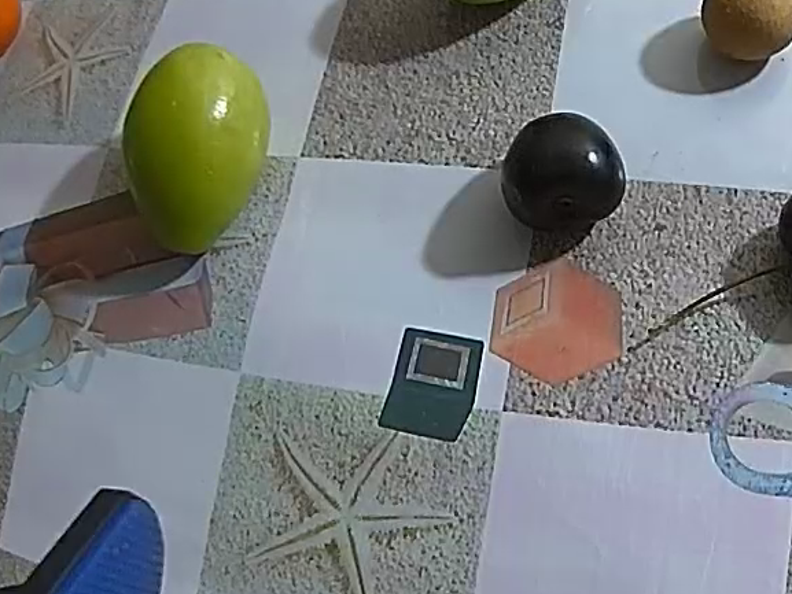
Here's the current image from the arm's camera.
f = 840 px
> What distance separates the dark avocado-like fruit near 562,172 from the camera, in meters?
0.188 meters
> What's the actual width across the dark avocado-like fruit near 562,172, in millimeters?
28 millimeters
